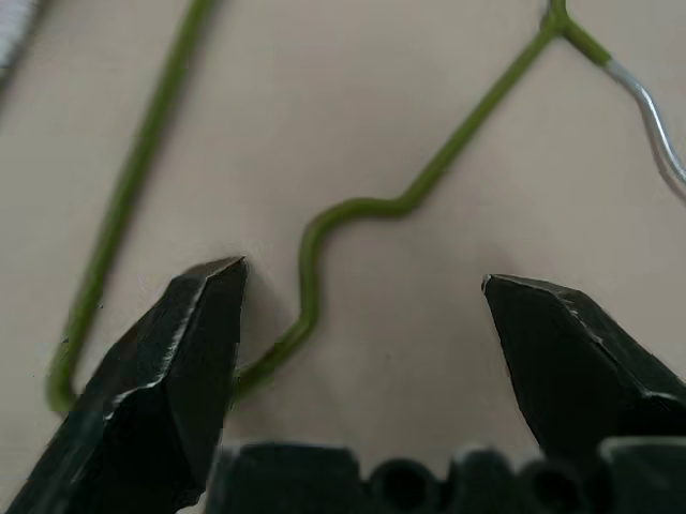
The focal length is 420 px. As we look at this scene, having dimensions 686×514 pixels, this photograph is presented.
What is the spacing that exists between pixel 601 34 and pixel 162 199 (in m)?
0.140

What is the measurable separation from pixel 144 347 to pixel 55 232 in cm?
5.3

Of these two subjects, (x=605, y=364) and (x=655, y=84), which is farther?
(x=655, y=84)

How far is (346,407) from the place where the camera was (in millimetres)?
102

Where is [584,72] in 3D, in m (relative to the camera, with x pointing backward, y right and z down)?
(-0.131, 0.075, -0.057)

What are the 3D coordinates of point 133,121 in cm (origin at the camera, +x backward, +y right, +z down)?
(-10.2, -5.0, -3.3)

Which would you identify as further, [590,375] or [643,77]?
[643,77]

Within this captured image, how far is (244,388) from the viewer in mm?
98

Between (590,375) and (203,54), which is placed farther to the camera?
(203,54)

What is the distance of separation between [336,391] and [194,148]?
0.069 meters

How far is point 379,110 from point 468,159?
2.8 cm

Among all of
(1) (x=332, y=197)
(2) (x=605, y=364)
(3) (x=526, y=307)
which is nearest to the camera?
(2) (x=605, y=364)

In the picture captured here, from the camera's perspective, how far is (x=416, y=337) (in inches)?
4.22

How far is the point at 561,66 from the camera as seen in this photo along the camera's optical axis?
129 millimetres

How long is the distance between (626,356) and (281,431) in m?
0.071

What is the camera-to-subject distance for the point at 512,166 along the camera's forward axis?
121mm

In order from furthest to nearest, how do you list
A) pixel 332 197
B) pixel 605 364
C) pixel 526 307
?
pixel 332 197, pixel 526 307, pixel 605 364

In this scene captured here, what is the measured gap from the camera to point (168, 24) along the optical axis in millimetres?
105

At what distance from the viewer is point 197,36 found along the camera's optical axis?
108 mm

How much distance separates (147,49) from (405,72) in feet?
0.221

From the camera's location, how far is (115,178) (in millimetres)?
100

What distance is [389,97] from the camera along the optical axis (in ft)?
0.381

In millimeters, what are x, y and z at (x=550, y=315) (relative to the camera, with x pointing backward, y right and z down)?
(-75, 37, 11)
